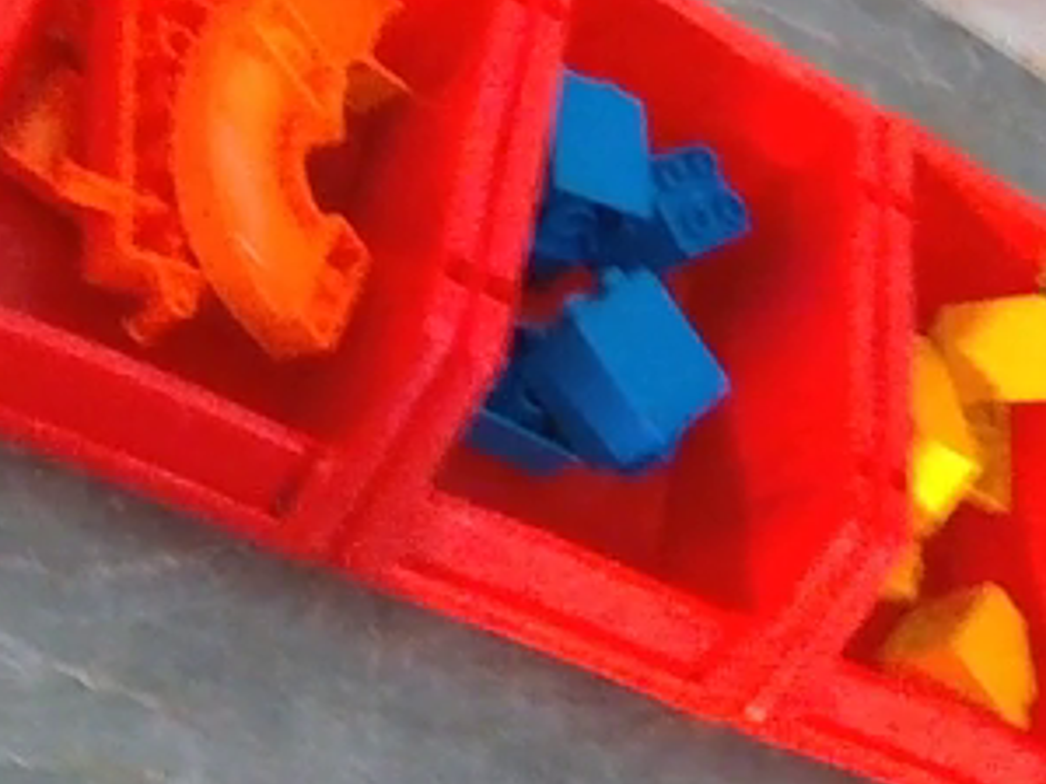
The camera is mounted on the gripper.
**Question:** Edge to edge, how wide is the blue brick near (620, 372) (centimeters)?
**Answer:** Roughly 4.3 centimeters.

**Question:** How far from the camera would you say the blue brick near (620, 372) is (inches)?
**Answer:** Roughly 13.7 inches.

